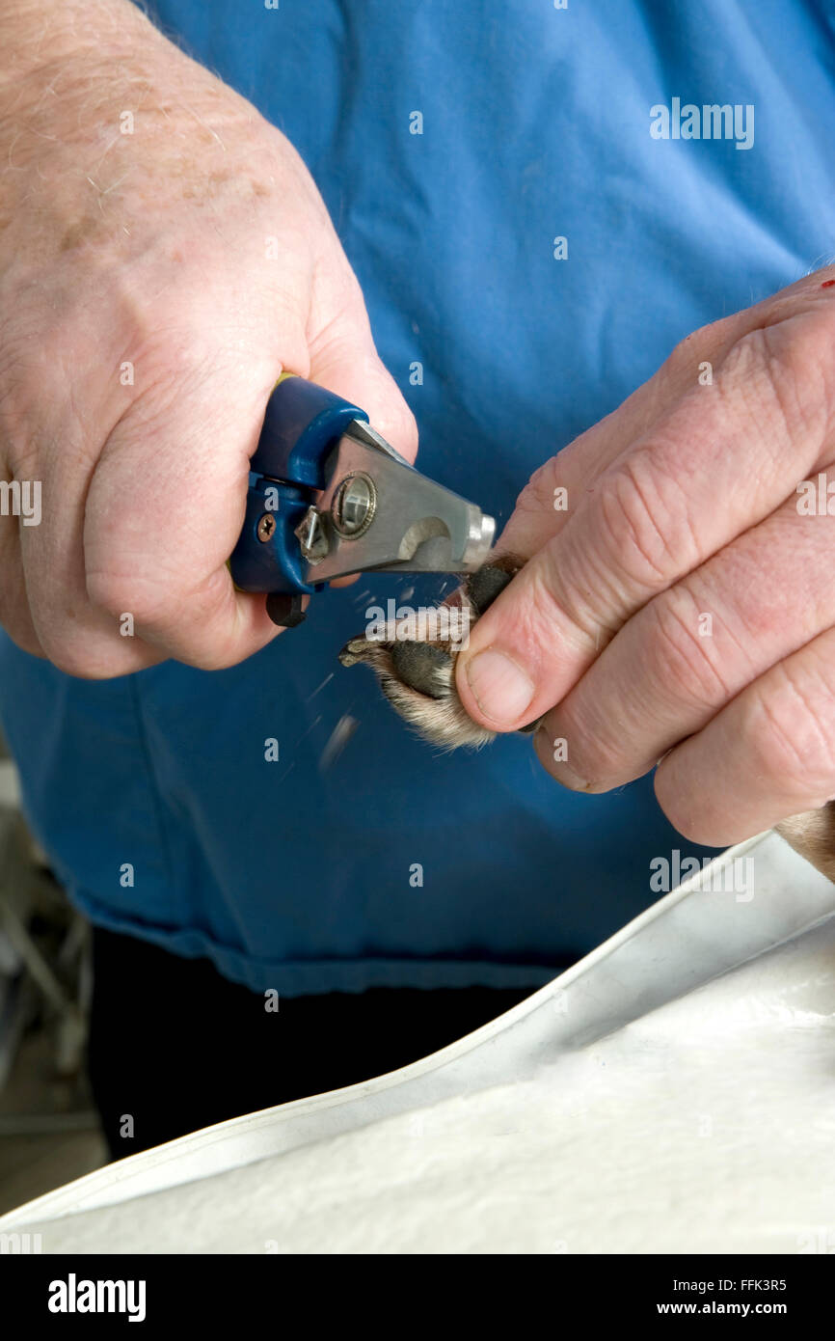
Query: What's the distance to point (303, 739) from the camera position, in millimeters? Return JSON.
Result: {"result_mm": 394}
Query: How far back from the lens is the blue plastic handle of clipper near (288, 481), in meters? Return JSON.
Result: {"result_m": 0.290}
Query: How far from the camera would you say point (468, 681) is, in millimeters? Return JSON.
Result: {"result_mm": 289}
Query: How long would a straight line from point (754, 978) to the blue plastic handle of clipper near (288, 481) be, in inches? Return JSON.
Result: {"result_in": 4.8}
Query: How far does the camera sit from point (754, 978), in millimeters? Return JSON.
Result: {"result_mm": 300}
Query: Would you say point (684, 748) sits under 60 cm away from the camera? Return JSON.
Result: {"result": true}
